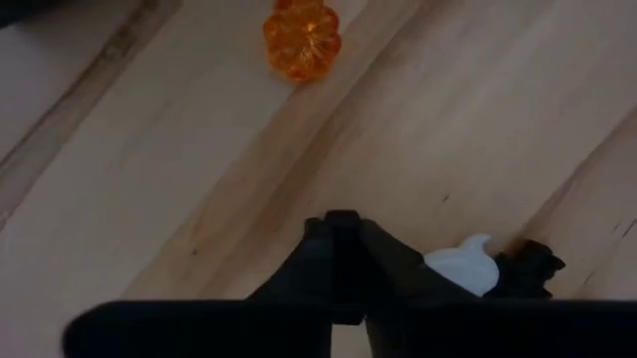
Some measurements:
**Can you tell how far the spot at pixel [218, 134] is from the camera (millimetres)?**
around 99 millimetres

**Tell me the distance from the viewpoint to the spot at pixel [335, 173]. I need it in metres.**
around 0.103 metres

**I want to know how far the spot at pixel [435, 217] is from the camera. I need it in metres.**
around 0.108 metres

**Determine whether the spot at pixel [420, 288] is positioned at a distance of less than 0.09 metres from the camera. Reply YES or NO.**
YES

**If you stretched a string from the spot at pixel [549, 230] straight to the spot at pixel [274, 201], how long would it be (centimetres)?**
around 9.6 centimetres

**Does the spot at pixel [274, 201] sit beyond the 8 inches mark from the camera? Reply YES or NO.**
NO

